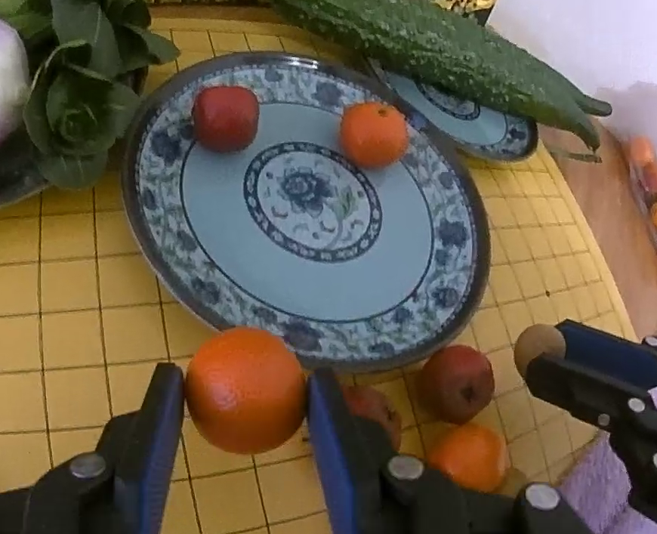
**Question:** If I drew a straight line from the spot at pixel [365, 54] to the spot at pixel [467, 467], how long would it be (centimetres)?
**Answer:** About 23.2 centimeters

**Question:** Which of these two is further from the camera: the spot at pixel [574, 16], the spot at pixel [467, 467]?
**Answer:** The spot at pixel [574, 16]

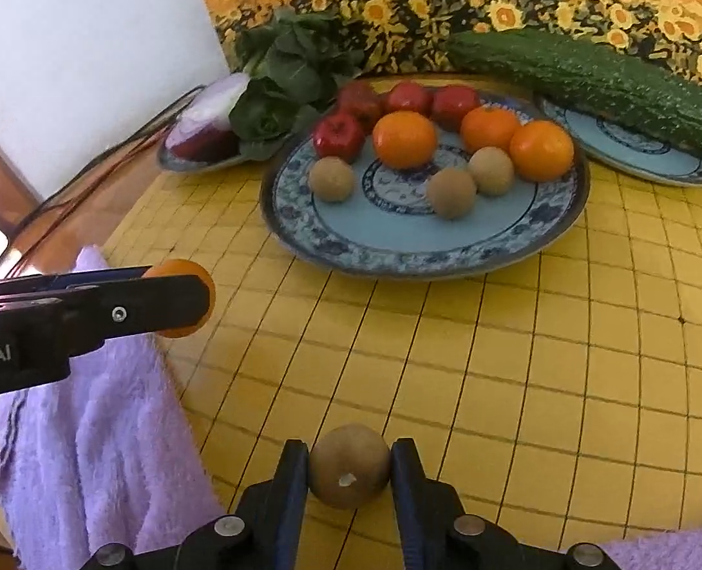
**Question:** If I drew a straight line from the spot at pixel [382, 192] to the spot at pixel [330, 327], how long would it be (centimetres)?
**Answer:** About 8.3 centimeters

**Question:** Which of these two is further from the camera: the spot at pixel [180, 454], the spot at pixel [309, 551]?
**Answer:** The spot at pixel [180, 454]

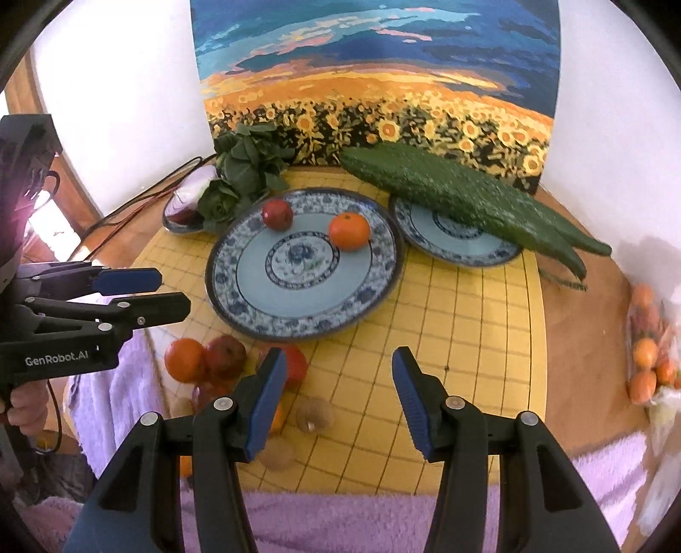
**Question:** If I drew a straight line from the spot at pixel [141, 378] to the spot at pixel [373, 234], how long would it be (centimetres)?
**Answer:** About 25.0 centimeters

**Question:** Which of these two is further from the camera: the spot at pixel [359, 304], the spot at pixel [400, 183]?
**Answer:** The spot at pixel [400, 183]

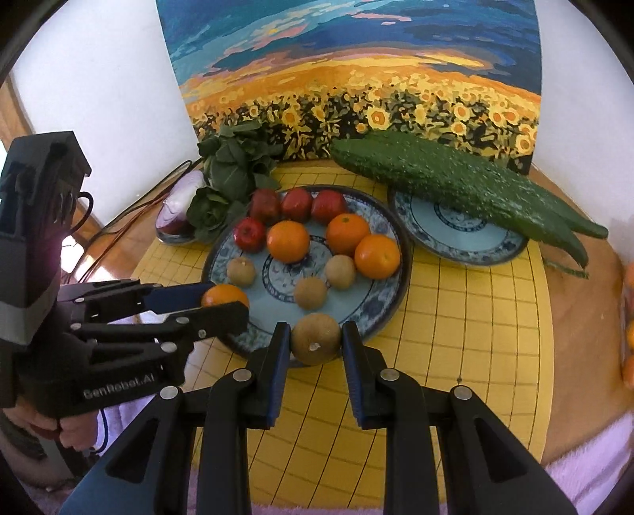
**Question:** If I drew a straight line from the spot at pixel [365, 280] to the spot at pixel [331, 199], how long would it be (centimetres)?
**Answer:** About 7.5 centimeters

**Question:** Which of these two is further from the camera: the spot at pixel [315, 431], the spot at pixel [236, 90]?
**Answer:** The spot at pixel [236, 90]

